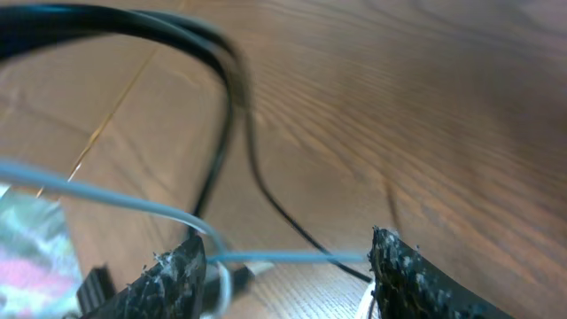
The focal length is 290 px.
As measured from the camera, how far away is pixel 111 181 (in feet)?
2.098

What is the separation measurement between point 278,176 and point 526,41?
0.308m

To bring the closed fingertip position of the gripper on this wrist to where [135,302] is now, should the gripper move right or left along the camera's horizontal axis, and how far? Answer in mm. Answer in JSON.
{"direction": "left", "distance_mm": 29}

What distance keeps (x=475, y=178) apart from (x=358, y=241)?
0.128 meters

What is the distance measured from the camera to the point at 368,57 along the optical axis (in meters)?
0.382

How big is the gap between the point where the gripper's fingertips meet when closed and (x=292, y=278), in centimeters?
26.0

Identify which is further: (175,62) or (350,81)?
(175,62)

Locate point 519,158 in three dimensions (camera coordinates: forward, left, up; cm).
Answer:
(25.6, -21.5, 0.0)

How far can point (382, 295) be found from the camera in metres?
0.085

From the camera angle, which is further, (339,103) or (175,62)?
(175,62)

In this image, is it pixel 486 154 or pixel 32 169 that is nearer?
pixel 486 154

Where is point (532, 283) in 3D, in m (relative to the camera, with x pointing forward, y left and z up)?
(0.224, -0.198, -0.099)

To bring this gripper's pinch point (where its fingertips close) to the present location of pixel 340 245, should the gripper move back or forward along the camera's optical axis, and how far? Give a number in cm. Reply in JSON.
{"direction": "forward", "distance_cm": 22.1}

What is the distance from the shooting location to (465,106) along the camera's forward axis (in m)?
0.296

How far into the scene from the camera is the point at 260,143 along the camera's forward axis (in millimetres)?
434

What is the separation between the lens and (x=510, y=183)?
0.253 m

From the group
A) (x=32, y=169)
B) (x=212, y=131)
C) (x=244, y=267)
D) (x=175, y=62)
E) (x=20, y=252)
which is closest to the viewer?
(x=244, y=267)

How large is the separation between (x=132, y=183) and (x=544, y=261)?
628 mm

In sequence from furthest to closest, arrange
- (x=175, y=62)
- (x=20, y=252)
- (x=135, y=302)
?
(x=20, y=252)
(x=175, y=62)
(x=135, y=302)

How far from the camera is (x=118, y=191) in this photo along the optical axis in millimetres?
608

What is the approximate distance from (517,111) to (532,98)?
0.64 inches

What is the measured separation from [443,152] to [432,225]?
0.246 ft

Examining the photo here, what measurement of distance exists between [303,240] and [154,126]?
1.449 feet

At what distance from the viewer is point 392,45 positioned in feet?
1.209

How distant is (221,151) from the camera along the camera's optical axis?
474mm

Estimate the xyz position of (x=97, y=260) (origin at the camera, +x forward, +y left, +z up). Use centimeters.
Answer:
(56.4, 36.4, -20.2)

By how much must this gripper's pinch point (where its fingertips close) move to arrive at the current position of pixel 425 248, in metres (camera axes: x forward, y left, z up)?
(0.177, -0.138, -0.051)
